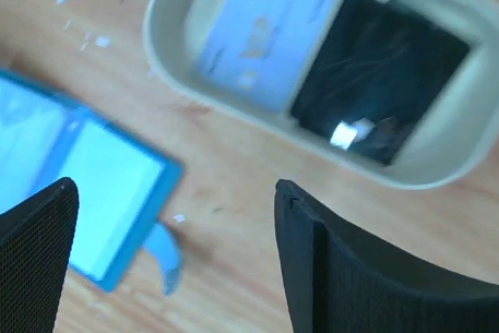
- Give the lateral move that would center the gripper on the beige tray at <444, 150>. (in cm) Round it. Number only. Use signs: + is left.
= -15
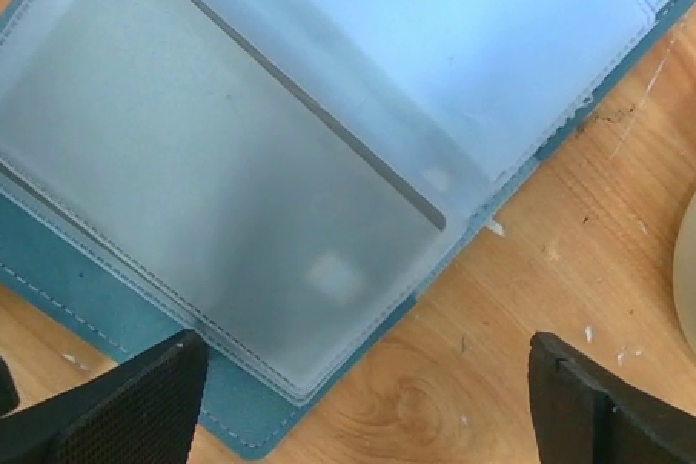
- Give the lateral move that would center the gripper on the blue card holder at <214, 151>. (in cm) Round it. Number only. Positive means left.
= +3
